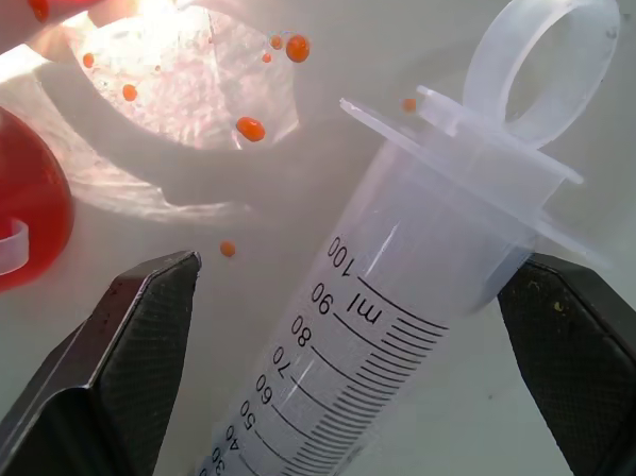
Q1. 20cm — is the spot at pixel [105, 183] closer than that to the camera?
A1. Yes.

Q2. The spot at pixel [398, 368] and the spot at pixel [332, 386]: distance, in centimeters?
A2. The distance of the spot at pixel [398, 368] from the spot at pixel [332, 386] is about 1.5cm.

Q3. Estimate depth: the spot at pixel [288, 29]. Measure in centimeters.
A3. The camera sees the spot at pixel [288, 29] at a depth of 11.4cm.

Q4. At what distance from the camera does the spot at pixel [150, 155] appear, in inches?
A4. From the lens, the spot at pixel [150, 155] is about 5.4in away.

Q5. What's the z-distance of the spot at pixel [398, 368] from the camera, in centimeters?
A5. The spot at pixel [398, 368] lies at roughly 8.8cm from the camera.

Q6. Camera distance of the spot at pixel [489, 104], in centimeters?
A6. The distance between the lens and the spot at pixel [489, 104] is 7.1cm.

